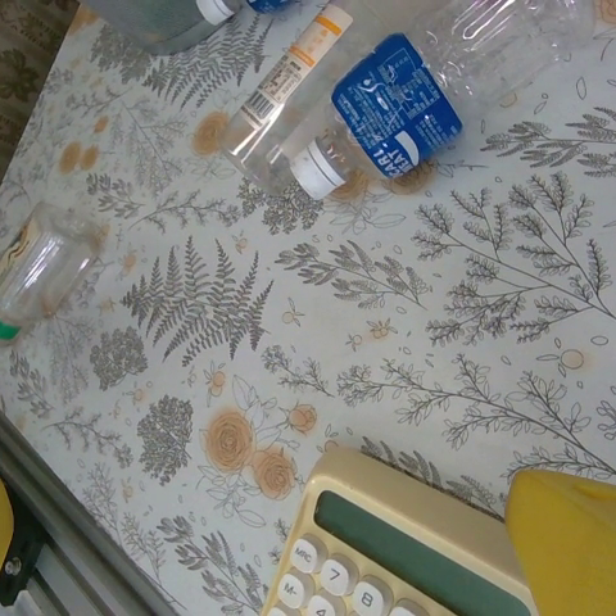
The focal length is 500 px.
gripper translation to the blue-and-pink label near (390, 102) = 7.1 cm to the right / 5.9 cm up / 20.4 cm forward.
lateral correction for the calculator near (379, 546) = 6.0 cm to the right.
left or right from the fingertips to the white-capped blue-labelled bottle near (430, 80) = Right.
the calculator near (379, 546) distance along gripper axis = 9.7 cm.
gripper advance to level with the white-capped blue-labelled bottle near (430, 80) = 20.2 cm.
wrist image vertical delta from the gripper axis to the white-capped blue-labelled bottle near (430, 80) = 7.0 cm up.
